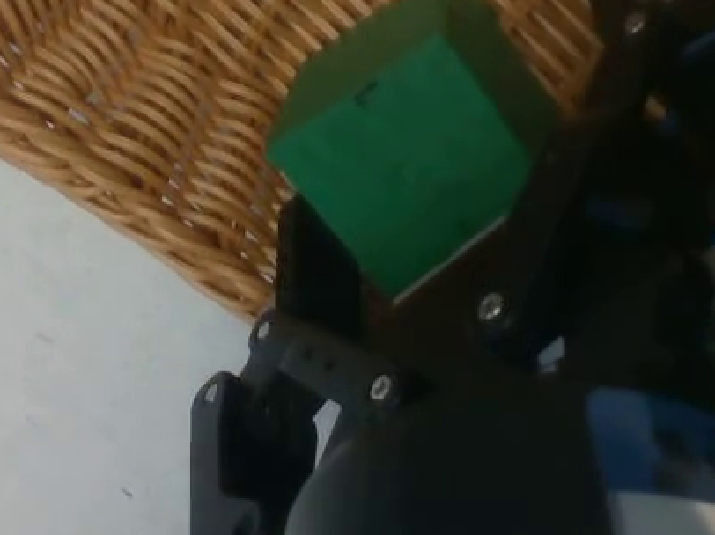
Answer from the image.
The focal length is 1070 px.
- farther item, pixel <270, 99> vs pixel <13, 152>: Pixel <270, 99>
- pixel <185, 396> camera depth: 36.5 centimetres
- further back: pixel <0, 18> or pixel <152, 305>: Pixel <152, 305>
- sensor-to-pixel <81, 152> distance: 25.0 centimetres
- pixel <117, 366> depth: 36.1 centimetres
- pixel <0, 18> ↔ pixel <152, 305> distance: 12.2 centimetres
